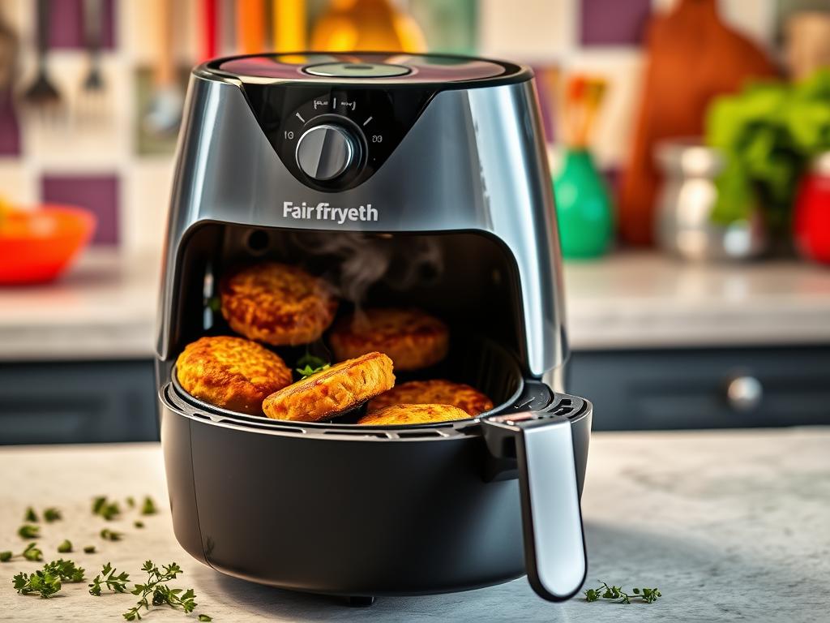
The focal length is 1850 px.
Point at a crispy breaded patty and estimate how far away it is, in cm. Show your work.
Location: (332, 390)
Edge pixels: (266, 414), (390, 369)
Size in pixels = √((390 - 266)² + (414 - 369)²) = 132 px
Real size ≈ 7.5 cm
Depth = focal length · real size / size in pixels = 1850 · 7.5 / 132 = 105.1 cm
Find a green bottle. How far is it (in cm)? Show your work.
Location: (583, 207)
Edge pixels: (575, 148), (589, 256)
Size in pixels = √((589 - 575)² + (256 - 148)²) = 109 px
Real size ≈ 13.7 cm
Depth = focal length · real size / size in pixels = 1850 · 13.7 / 109 = 232.5 cm
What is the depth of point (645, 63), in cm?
245.3
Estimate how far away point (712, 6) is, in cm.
240.7
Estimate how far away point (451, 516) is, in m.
1.016
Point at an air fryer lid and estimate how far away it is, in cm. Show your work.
Location: (366, 68)
Edge pixels: (207, 66), (525, 70)
Size in pixels = √((525 - 207)² + (70 - 66)²) = 318 px
Real size ≈ 19.7 cm
Depth = focal length · real size / size in pixels = 1850 · 19.7 / 318 = 114.6 cm
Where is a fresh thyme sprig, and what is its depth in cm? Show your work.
Location: (622, 594)
Edge pixels: (583, 591), (661, 595)
Size in pixels = √((661 - 583)² + (595 - 591)²) = 78 px
Real size ≈ 4.5 cm
Depth = focal length · real size / size in pixels = 1850 · 4.5 / 78 = 106.7 cm
